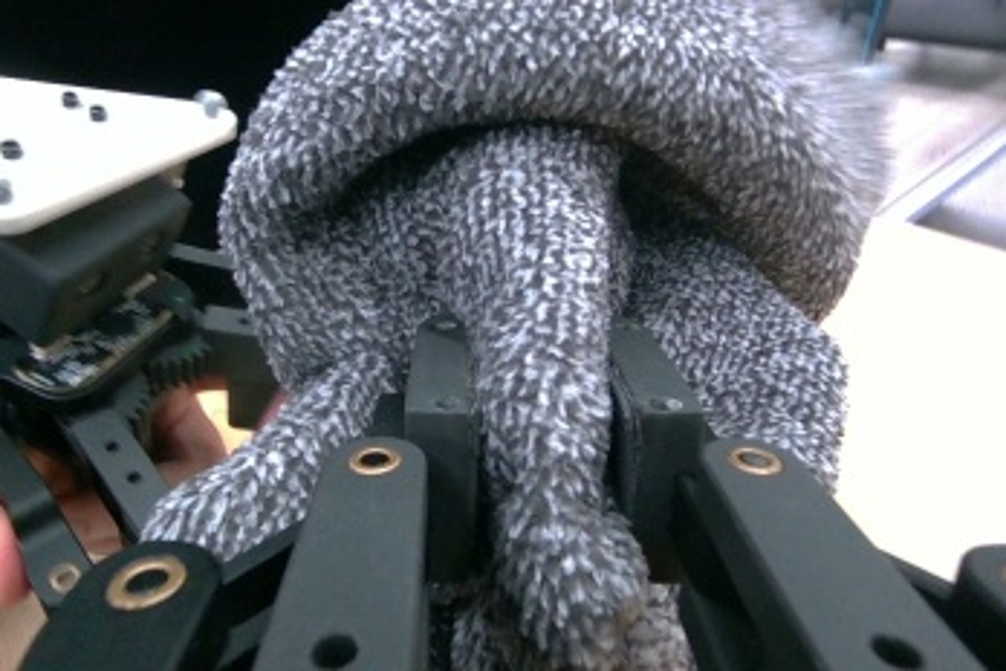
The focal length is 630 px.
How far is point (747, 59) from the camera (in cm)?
8.2
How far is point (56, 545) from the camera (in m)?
0.137
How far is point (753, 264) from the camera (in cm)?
10.0
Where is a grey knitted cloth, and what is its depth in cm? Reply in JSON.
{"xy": [556, 154], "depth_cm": 8.3}
